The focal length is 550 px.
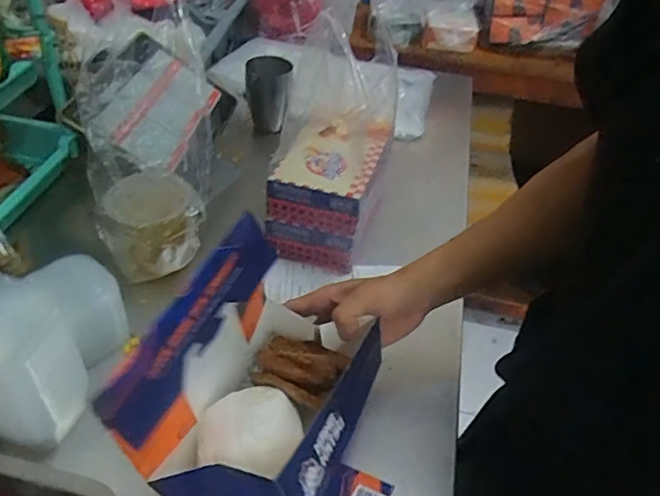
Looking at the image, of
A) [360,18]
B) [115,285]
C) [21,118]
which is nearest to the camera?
[115,285]

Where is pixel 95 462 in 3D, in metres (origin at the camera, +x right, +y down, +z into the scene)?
(-0.215, 0.197, 0.502)

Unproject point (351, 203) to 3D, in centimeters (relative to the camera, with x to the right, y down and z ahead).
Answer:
(2.4, -4.9, 59.9)

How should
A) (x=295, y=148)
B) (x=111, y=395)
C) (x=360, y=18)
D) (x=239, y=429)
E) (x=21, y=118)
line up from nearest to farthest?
(x=111, y=395) < (x=239, y=429) < (x=295, y=148) < (x=21, y=118) < (x=360, y=18)

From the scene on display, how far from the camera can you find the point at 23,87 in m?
0.653

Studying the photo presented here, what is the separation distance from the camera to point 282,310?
48.2 centimetres

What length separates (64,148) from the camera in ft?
2.436

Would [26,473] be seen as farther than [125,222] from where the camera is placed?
No

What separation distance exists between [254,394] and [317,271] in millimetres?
254

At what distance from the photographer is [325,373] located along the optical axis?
0.444 m

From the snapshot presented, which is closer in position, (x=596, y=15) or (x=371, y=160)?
(x=371, y=160)

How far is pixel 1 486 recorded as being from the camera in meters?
0.434

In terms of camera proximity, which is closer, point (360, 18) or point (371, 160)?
point (371, 160)

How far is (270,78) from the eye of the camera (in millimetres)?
898

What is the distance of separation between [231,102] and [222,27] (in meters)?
0.216

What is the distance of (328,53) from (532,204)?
785 millimetres

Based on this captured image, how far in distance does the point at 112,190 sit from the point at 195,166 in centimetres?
15.4

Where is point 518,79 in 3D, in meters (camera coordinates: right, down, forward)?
(0.435, -0.389, 1.264)

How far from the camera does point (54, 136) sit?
0.811 m

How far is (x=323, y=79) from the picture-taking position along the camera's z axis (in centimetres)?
117.5

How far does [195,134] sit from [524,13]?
881 mm

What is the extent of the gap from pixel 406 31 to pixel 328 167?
0.762 m

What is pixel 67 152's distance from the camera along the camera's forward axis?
0.750 metres
